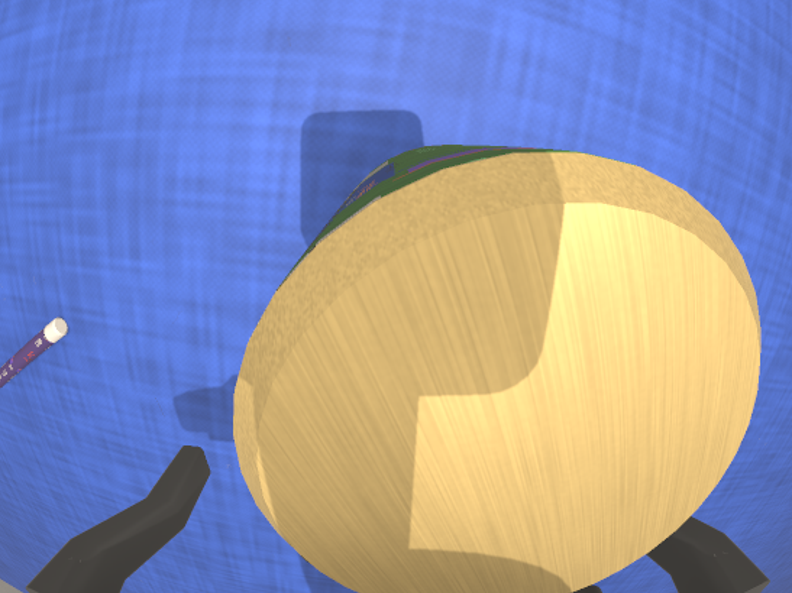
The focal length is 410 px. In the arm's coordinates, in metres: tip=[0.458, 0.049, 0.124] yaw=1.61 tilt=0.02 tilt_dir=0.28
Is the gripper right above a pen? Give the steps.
Pen: pixel (29, 352)
Where the gripper would land: (394, 351)
Gap right in the picture ≈ -0.185 m
Gap up in the picture ≈ 0.001 m
Picture right, in the arm's axes = (cos(yaw), sin(yaw)) = (cos(1.61), sin(1.61)) = (-0.039, 0.999)
Picture up, in the arm's axes = (-sin(yaw), cos(yaw)) = (-0.999, -0.039)
Move = gap right × picture right + gap up × picture up = -0.185 × (-0.039, 0.999) + 0.001 × (-0.999, -0.039) = (0.006, -0.185) m
Goal = tip + move = (0.458, 0.049) + (0.006, -0.185) = (0.464, -0.136) m
Distance to move = √(0.006² + (-0.185)²) = 0.185 m
Lined up (within 0.02 m)? 0.185 ≥ 0.02, so no
